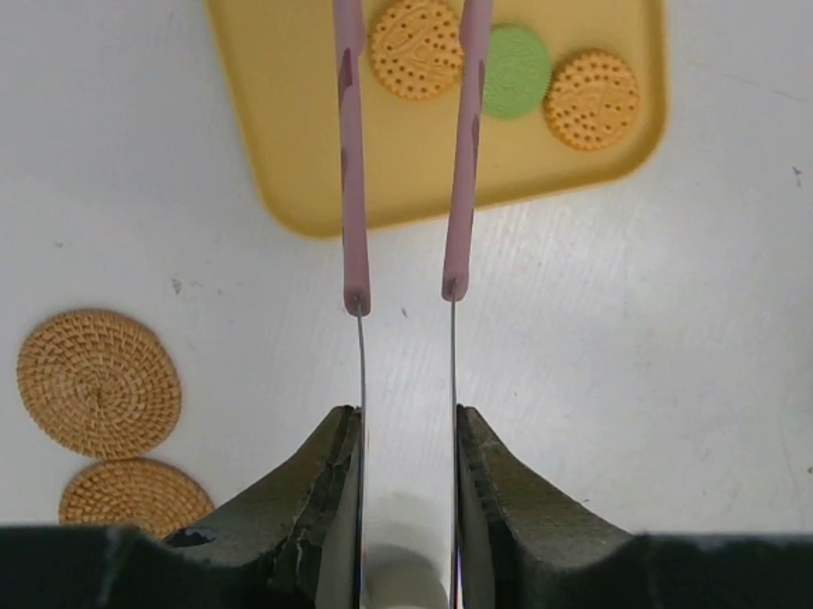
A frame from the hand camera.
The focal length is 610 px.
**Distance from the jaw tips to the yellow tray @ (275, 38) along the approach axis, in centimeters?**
23.7 cm

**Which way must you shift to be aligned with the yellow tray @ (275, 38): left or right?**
left

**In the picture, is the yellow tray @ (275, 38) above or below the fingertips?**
above

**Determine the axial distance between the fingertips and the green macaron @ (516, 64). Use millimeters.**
229 mm

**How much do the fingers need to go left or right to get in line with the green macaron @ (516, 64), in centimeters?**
5.0 cm to the right

